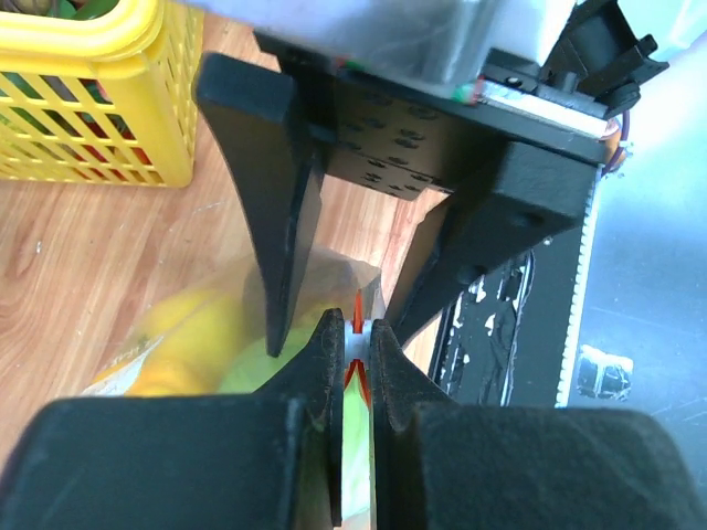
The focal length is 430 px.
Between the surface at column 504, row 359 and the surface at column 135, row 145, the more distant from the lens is the surface at column 504, row 359.
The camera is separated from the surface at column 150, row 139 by 267 mm.
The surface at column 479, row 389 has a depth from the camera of 403 mm.
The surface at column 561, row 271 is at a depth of 437 mm.
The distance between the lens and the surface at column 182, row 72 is 296 mm.
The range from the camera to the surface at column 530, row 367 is 413 mm.
